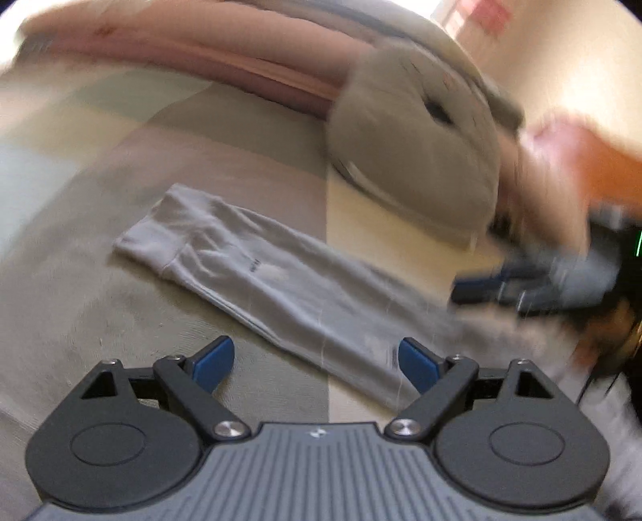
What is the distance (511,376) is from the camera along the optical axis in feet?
0.257

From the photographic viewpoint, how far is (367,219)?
12.52 inches

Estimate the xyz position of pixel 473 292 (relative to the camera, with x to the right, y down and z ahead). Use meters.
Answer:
(0.135, 0.019, 0.236)

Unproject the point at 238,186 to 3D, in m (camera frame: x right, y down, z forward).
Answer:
(-0.072, -0.078, 0.261)

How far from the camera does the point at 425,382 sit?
111mm

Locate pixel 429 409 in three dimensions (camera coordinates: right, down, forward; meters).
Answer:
(0.029, 0.036, 0.068)

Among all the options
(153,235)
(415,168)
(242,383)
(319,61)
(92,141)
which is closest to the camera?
(242,383)

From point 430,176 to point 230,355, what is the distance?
34.0 centimetres

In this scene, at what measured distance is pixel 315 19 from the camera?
450 millimetres

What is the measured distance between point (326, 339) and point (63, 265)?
0.173 m

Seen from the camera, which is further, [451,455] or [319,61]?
[319,61]

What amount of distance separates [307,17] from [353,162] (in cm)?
39.7

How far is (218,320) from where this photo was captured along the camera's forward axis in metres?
0.161

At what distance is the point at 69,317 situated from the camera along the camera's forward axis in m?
0.118

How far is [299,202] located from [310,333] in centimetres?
14.7

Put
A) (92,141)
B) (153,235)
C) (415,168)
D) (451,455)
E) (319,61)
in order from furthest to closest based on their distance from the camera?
(319,61)
(415,168)
(92,141)
(153,235)
(451,455)

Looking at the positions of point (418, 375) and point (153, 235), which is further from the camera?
point (153, 235)

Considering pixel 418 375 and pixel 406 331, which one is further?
pixel 406 331

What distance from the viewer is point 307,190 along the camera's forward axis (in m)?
0.307

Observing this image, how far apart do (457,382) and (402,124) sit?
14.47 inches

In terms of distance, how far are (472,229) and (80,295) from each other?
17.88 inches

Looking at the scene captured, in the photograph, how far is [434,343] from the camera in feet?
0.740

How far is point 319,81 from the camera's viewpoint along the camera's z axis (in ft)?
1.589
